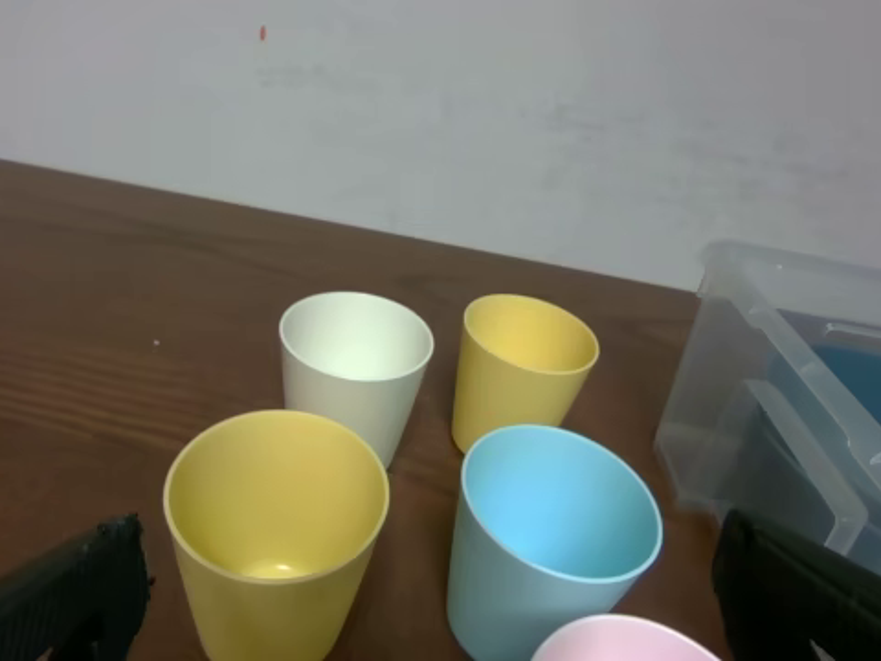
> If you crop this photo a little at a time from the bottom edge, which of the blue cup seen at (558,529) or the yellow cup seen at (527,346) gets cut off first?
The blue cup.
> Zoomed in at the top of this image and scrolling down, which of the blue cup seen at (558,529) or the yellow cup seen at (527,346) comes into view first?
The yellow cup.
